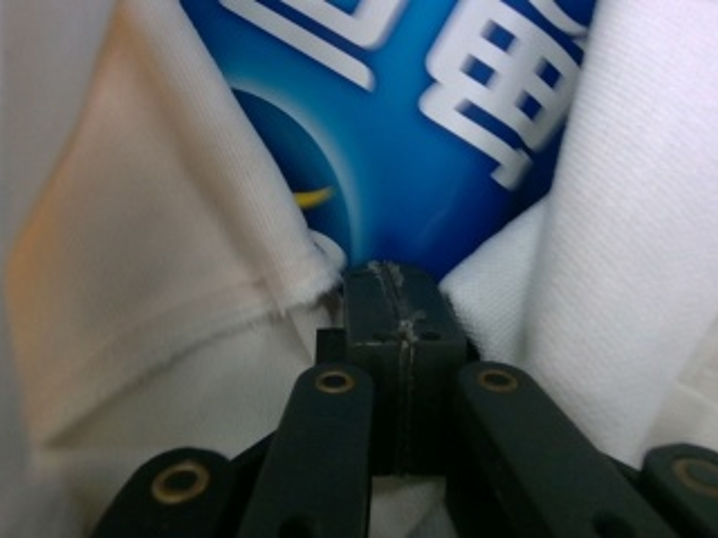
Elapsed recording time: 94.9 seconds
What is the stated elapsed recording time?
The elapsed recording time is 94.9 seconds.
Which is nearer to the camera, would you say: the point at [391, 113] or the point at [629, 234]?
The point at [629, 234] is closer to the camera.
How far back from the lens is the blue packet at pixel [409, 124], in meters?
About 0.131 m from the camera.
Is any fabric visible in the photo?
Yes, there is.
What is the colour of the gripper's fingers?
The gripper's fingers are black.
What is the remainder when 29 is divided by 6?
The remainder is 5.
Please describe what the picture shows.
A dark two-fingered gripper with its jaws together points towards a blue printed item that is partly covered by pale fabric.
